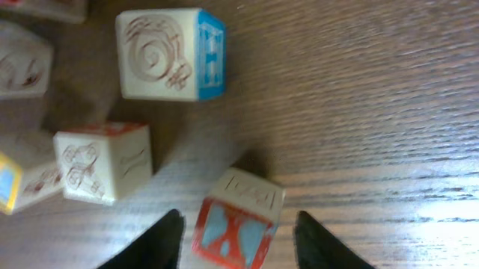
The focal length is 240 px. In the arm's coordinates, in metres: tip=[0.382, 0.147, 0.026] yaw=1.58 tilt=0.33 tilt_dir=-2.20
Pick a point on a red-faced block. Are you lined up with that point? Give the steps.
Red-faced block: pixel (236, 224)
Where the gripper would land: (239, 218)
Error right in the image ≈ -0.001 m
Error up in the image ≈ -0.003 m
Image right, in the arm's axes = (cos(yaw), sin(yaw)) = (cos(1.58), sin(1.58)) = (-0.009, 1.000)
Image up, in the arm's axes = (-sin(yaw), cos(yaw)) = (-1.000, -0.009)
Move = error right × image right + error up × image up = -0.001 × (-0.009, 1.000) + (-0.003) × (-1.000, -0.009) = (0.003, -0.001) m
Target = tip + move = (0.382, 0.147) + (0.003, -0.001) = (0.385, 0.146) m
Distance to move = √(0.003² + (-0.001)²) = 0.003 m
Lined up (within 0.02 m)? 0.003 < 0.02, so yes
